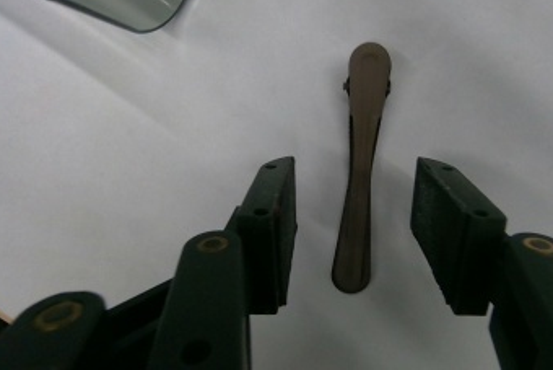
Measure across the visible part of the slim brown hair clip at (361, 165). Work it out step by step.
Real span ≈ 8.2 cm
Edge pixels: (352, 293), (370, 42)
Apparent span = sqrt((370 - 352)^2 + (293 - 42)^2) = 252 px
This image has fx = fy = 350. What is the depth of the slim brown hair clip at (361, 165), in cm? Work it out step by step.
Depth = focal length * real span / apparent span = 350 * 8.2 / 252 = 11.4 cm
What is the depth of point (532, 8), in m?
0.11
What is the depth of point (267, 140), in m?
0.12
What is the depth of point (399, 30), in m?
0.11
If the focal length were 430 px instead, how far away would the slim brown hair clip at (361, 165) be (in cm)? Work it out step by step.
Depth = focal length * real span / apparent span = 430 * 8.2 / 252 = 14.0 cm
